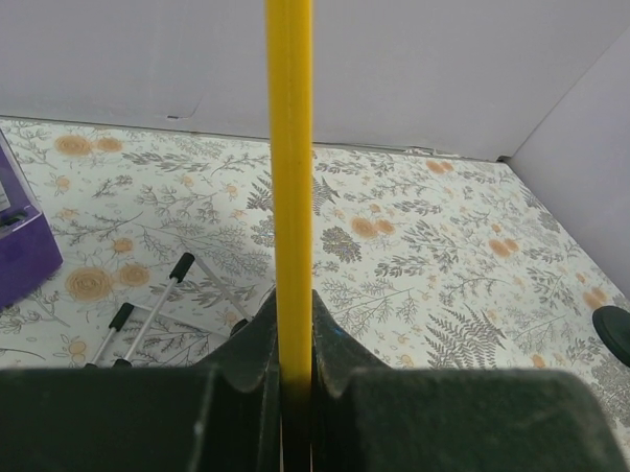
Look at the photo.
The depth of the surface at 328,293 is 19 inches.
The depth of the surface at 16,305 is 13 inches.
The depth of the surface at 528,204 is 34 inches.
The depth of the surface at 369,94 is 27 inches.
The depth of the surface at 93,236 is 16 inches.
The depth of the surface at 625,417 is 21 inches.
